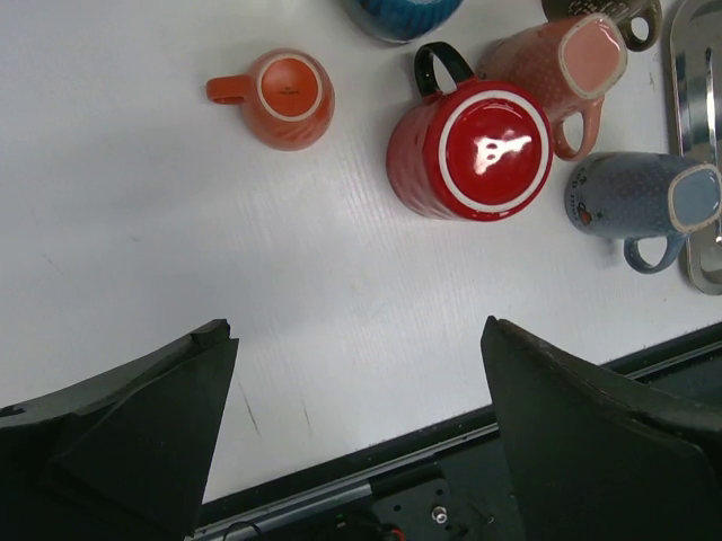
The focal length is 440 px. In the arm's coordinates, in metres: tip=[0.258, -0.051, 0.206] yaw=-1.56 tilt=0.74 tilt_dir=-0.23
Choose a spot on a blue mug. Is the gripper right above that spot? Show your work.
Blue mug: pixel (397, 21)
Spot straight below the gripper: (308, 257)
Error right in the picture ≈ 0.054 m
Error up in the picture ≈ 0.149 m
Picture right, in the arm's axes = (cos(yaw), sin(yaw)) = (cos(-1.56), sin(-1.56)) = (0.011, -1.000)
Picture up, in the arm's axes = (-sin(yaw), cos(yaw)) = (1.000, 0.011)
Move = error right × picture right + error up × picture up = 0.054 × (0.011, -1.000) + 0.149 × (1.000, 0.011) = (0.150, -0.052) m
New position = tip + move = (0.258, -0.051) + (0.150, -0.052) = (0.408, -0.103) m
Distance to move = √(0.150² + (-0.052)²) = 0.159 m
Lined up (within 0.02 m)? 0.159 ≥ 0.02, so no
